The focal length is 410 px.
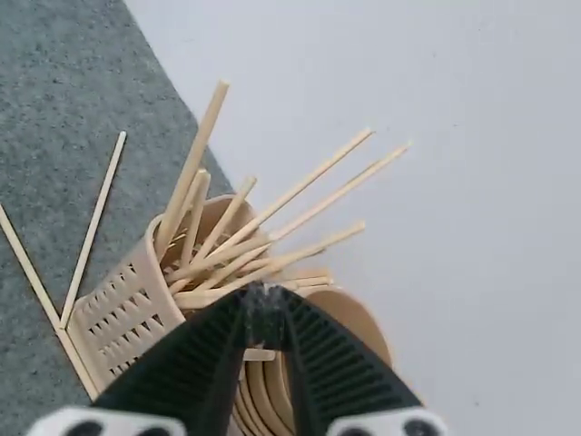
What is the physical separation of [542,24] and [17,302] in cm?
41.1

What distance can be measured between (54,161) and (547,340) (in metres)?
0.437

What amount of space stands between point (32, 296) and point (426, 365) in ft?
1.140

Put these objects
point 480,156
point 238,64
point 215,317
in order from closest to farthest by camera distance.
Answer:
point 215,317
point 480,156
point 238,64

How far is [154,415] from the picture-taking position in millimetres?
76

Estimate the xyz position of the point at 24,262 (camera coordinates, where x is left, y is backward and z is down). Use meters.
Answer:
(0.203, -0.302, 0.032)

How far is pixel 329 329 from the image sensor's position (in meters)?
0.107

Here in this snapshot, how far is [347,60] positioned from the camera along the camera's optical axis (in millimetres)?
361

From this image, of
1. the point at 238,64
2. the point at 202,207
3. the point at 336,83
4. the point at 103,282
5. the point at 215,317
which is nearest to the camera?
the point at 215,317

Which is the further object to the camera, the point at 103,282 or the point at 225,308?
the point at 103,282

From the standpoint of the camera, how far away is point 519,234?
325 millimetres

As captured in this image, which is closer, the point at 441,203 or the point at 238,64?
the point at 441,203

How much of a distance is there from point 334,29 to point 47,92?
26.5cm

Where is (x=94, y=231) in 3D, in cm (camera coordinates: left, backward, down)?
(17.1, -34.3, 1.0)

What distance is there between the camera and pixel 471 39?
11.97 inches

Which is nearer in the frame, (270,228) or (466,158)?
(466,158)

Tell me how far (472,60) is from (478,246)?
14.8 centimetres

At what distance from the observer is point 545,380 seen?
344 millimetres

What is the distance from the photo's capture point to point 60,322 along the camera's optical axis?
0.977 feet

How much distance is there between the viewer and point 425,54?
0.325m

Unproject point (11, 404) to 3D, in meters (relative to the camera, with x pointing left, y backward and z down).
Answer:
(0.186, -0.262, 0.120)

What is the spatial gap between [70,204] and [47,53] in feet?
0.529

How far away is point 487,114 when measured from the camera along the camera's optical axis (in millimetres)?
313
